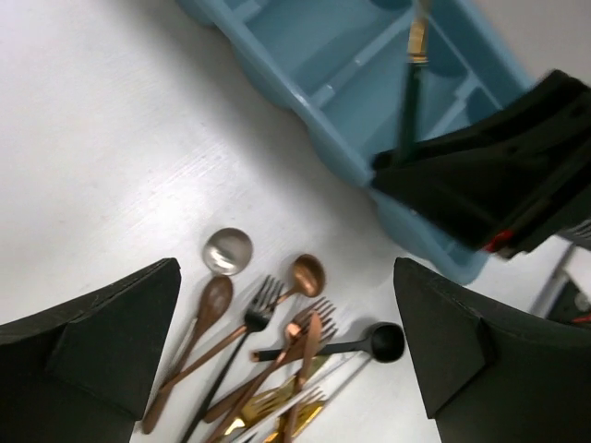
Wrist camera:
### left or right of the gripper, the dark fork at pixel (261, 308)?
left

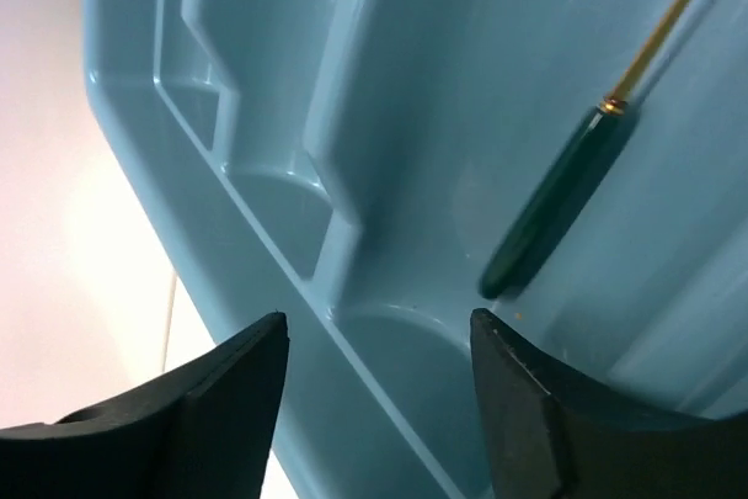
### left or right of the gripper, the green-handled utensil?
right

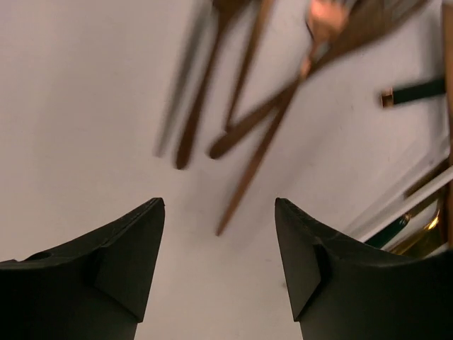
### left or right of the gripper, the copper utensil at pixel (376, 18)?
right

